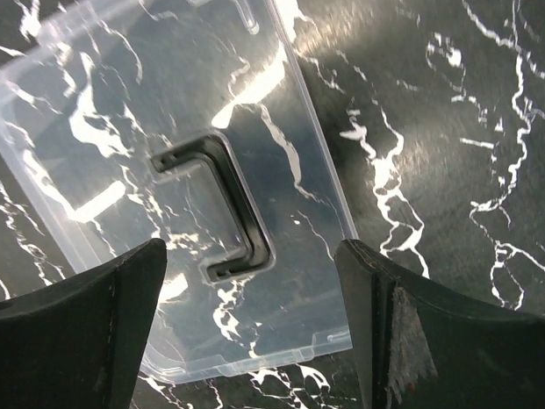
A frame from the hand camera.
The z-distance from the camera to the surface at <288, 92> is 18.0 centimetres.
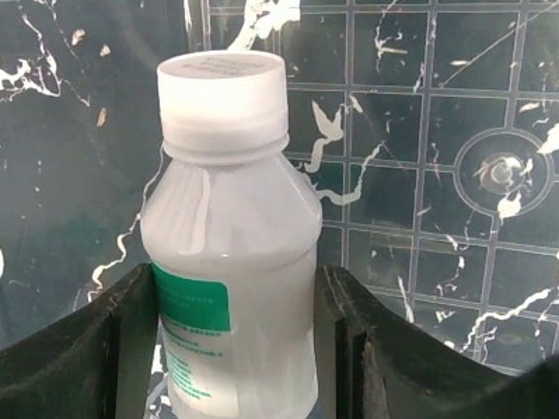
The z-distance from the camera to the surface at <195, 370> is 13.7 centimetres.
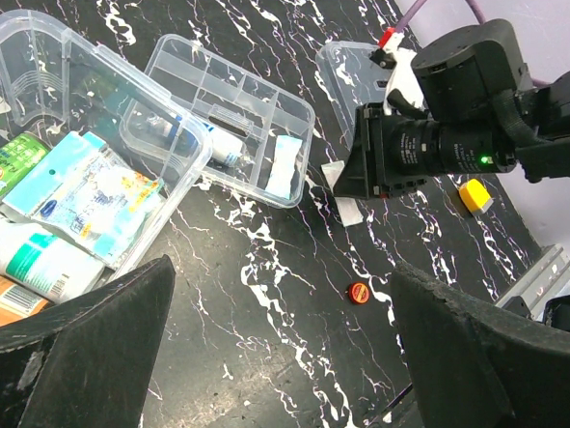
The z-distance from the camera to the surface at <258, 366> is 37.2 centimetres.
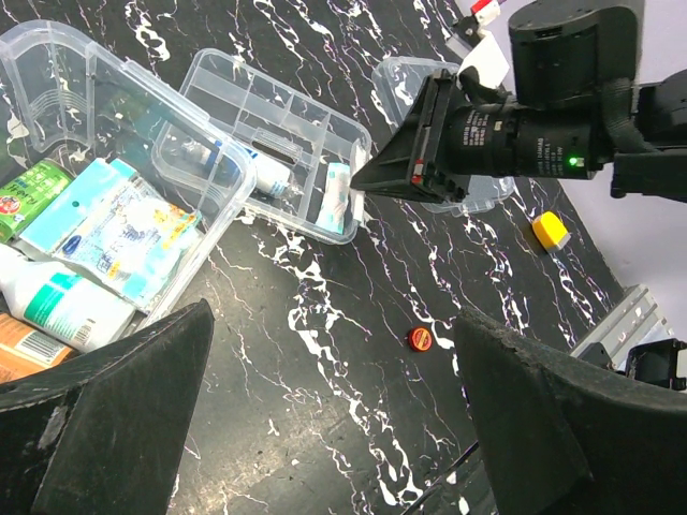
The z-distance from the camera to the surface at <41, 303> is 27.2 centimetres.
